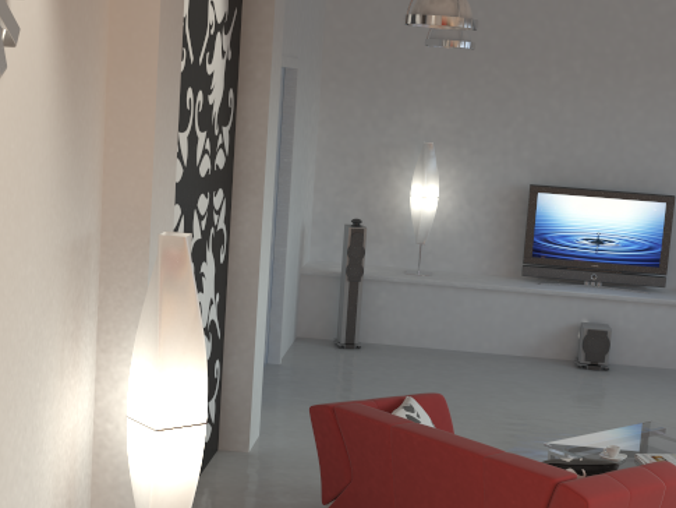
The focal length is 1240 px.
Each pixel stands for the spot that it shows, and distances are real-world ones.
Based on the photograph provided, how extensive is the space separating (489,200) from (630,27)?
208 cm

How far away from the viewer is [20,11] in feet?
12.9

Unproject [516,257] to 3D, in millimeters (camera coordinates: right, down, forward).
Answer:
(1731, 35, 11922)

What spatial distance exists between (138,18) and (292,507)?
3213mm

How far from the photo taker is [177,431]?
4725 millimetres

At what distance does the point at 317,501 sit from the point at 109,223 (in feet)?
9.02

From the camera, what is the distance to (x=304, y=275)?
11.5 meters

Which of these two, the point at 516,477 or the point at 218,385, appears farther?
the point at 218,385

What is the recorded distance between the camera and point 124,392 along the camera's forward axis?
5063 mm

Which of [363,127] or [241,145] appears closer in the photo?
[241,145]

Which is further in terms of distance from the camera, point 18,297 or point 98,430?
point 98,430

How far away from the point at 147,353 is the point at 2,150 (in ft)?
3.72

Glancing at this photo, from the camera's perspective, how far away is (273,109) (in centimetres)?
786

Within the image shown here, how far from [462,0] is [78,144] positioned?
2399 mm

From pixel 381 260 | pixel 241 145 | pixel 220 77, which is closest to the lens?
pixel 220 77

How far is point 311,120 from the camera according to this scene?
11.4m

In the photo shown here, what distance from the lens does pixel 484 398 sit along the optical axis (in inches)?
384

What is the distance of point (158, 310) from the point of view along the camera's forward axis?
465cm

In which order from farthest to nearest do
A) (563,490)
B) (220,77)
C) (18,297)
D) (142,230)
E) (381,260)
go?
1. (381,260)
2. (220,77)
3. (563,490)
4. (142,230)
5. (18,297)

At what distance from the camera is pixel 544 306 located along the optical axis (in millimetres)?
11354

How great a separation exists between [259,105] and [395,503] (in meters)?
2.72

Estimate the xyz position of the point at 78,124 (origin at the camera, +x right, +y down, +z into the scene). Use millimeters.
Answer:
(-951, -473, 4602)

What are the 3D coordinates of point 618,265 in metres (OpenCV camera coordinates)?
(2.65, 0.11, 11.58)
